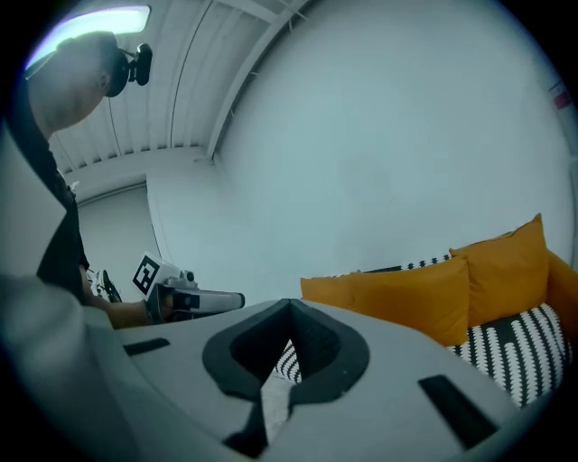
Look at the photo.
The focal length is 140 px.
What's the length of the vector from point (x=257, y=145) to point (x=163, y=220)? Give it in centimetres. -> approximately 139.6 centimetres
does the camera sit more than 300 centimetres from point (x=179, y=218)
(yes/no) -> no
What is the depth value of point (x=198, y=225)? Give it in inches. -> approximately 59.6 inches
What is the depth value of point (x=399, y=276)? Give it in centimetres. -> approximately 48.4 centimetres
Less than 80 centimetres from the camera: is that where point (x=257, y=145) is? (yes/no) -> no
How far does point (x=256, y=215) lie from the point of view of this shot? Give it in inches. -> approximately 58.2 inches
